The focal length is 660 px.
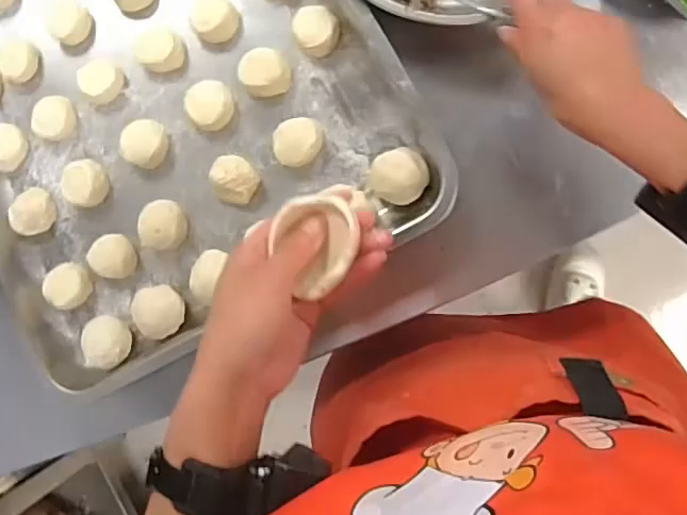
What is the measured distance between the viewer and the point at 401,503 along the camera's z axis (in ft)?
1.03

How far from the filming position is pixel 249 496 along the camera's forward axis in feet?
1.21

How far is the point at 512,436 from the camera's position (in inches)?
12.76

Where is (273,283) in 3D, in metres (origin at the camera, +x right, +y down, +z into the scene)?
(-0.040, 0.015, 0.379)

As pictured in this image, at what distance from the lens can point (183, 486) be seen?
0.36 meters

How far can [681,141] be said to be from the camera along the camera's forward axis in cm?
35.1

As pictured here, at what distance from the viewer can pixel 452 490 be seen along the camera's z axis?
1.006 ft

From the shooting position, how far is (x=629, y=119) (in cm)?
36.1

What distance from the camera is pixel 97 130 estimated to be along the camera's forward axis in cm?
55.2

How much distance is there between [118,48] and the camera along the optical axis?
0.55 metres
